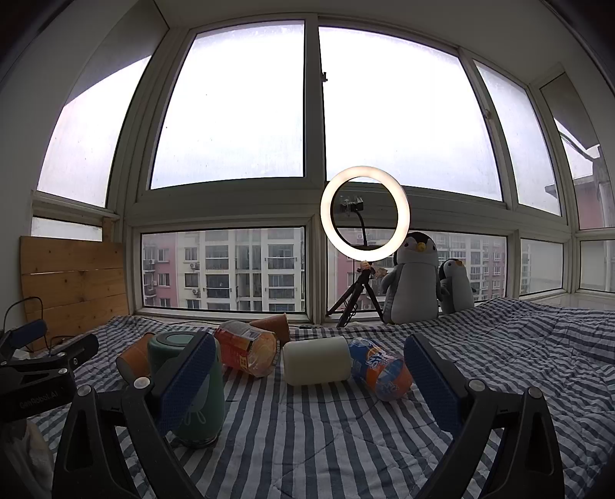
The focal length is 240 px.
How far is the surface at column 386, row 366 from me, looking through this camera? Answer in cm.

About 27.2 centimetres

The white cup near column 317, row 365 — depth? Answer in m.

About 0.330 metres

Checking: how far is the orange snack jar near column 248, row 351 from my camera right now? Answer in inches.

About 13.3 inches

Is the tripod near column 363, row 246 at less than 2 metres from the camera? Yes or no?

Yes

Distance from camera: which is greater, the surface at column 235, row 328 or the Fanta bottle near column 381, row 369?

The surface at column 235, row 328

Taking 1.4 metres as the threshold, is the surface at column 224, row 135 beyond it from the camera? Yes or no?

No

